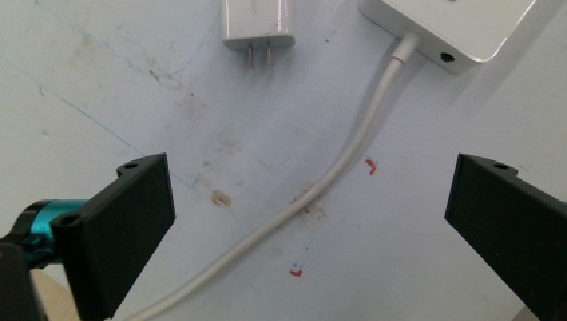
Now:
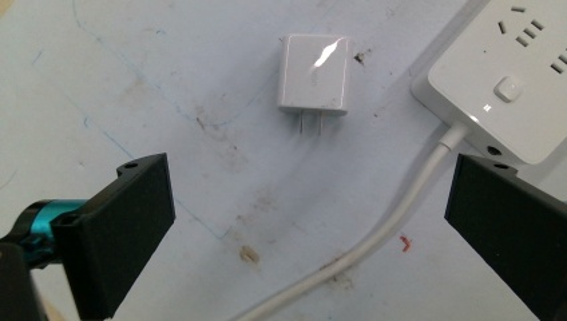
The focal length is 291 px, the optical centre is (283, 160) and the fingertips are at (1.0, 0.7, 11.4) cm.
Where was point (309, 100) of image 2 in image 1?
[252, 29]
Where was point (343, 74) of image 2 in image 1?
out of view
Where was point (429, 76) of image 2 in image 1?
out of view
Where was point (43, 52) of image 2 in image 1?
out of view
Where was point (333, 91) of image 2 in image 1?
[274, 16]
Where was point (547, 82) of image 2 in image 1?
out of view
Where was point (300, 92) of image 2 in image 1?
[242, 23]
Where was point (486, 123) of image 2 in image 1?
[435, 27]
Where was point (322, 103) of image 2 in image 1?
[266, 31]
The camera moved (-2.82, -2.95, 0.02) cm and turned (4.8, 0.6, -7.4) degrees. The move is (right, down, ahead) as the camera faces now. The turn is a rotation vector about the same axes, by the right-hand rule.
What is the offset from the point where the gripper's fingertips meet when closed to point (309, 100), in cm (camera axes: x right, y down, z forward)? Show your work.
Same point in image 1: (252, 29)
Lens distortion: small
Corrected for the turn = (252, 29) rotated by (-4.8, -0.6, 7.4) degrees = (265, 54)
Parallax in y = 54 - 100 = -46 px
Pixels from centre = 54 - 160 = -106 px
Depth = (focal length * move down - pixels from centre * move ahead) / parallax = (291 * (-2.95) - (-106) * 0.02) / (-46) = (-858.45 - (-2.12)) / (-46) = -856.33 / (-46) = 18.6 cm
Right of the camera = (x - centre x) * depth / focal length = (309 - 283) * 18.6 / 291 = 1.7 cm
Down from the camera = (y - centre y) * depth / focal length = (100 - 160) * 18.6 / 291 = -3.8 cm
Offset = (right, down, depth) - fingertips = (1.7, -3.8, 18.6) - (1.0, 0.7, 11.4) = (0.7, -4.5, 7.2) cm
Is that point where the fingertips would close? no
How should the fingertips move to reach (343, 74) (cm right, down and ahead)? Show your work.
Same point in image 1: out of view, so can't triangulate
Estimated depth: about 18.5 cm
Right of the camera = (x - centre x) * depth / focal length = (343 - 283) * 18.5 / 291 = 3.8 cm
Down from the camera = (y - centre y) * depth / focal length = (74 - 160) * 18.5 / 291 = -5.5 cm
Offset = (right, down, depth) - fingertips = (3.8, -5.5, 18.5) - (1.0, 0.7, 11.4) = (2.8, -6.2, 7.1) cm
Is that point where the fingertips would close? no
